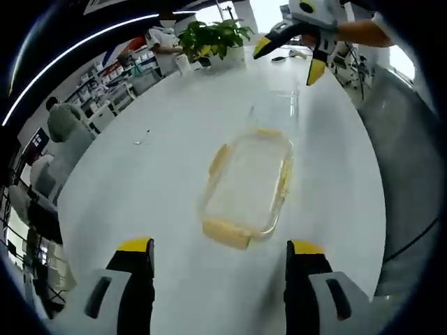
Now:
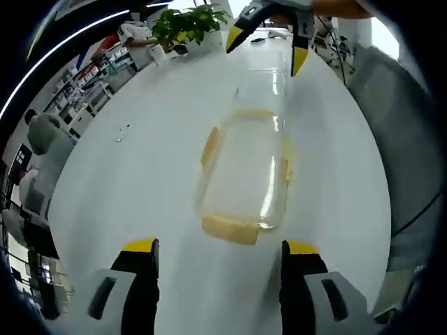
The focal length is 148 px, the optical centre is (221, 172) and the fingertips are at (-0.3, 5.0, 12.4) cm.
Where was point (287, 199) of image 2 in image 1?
[280, 213]
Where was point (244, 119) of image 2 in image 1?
[254, 138]
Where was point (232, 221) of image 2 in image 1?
[230, 227]
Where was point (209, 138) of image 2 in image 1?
[218, 153]
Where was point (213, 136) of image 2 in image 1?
[222, 152]
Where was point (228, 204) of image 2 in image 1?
[228, 213]
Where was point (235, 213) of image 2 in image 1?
[234, 220]
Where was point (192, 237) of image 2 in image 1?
[194, 239]
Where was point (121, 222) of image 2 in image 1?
[130, 219]
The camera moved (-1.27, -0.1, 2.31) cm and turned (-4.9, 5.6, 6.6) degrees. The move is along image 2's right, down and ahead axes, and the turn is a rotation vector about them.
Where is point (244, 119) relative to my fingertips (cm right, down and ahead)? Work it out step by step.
In image 1: (254, 138)
Lens distortion: small
Without the rotation = (254, 138) rotated by (4.9, -5.6, -6.6) degrees = (235, 122)
Disparity in x = 235 - 244 = -9 px, too small to triangulate
Depth by eye ~ 23.9 cm
Right of the camera ~ 4.0 cm
Down from the camera ~ -9.0 cm
Offset = (right, down, depth) - fingertips = (4.0, -9.0, 23.9) - (-0.3, 5.0, 12.4) = (4.3, -14.0, 11.5) cm
Is that point where the fingertips would close? no
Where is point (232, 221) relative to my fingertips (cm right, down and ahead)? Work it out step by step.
In image 1: (230, 227)
Lens distortion: small
Without the rotation = (230, 227) rotated by (4.9, -5.6, -6.6) degrees = (221, 212)
Disparity in x = 221 - 232 = -11 px
Pixels from centre = 221 - 221 = 0 px
Depth = (focal length * move right - pixels from centre * move ahead) / disparity = (148 * (-1.27) - 0 * 2.31) / (-11) = (-187.96 - 0) / (-11) = -187.96 / (-11) = 17.1 cm
Right of the camera ~ 1.4 cm
Down from the camera ~ 5.9 cm
Offset = (right, down, depth) - fingertips = (1.4, 5.9, 17.1) - (-0.3, 5.0, 12.4) = (1.7, 0.9, 4.7) cm
Is that point where the fingertips would close? no
